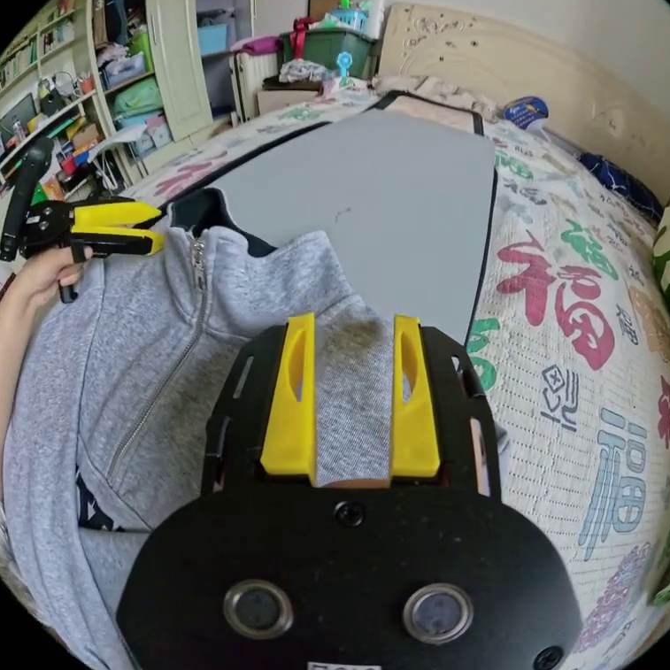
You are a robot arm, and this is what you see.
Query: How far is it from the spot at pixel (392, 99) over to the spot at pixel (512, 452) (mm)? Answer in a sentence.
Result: The segment joining the spot at pixel (392, 99) and the spot at pixel (512, 452) has a length of 1504 millimetres.
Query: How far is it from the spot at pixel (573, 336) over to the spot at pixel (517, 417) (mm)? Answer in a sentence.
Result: The segment joining the spot at pixel (573, 336) and the spot at pixel (517, 417) has a length of 197 millimetres.
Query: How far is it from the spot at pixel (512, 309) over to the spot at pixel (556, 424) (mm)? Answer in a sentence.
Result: The segment joining the spot at pixel (512, 309) and the spot at pixel (556, 424) has a length of 178 millimetres.
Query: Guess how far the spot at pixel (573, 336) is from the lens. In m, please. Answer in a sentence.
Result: The depth of the spot at pixel (573, 336) is 0.292 metres.
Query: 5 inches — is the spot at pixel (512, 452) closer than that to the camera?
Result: nope
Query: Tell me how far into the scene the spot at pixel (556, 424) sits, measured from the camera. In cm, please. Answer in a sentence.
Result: The spot at pixel (556, 424) has a depth from the camera of 23.6 centimetres.
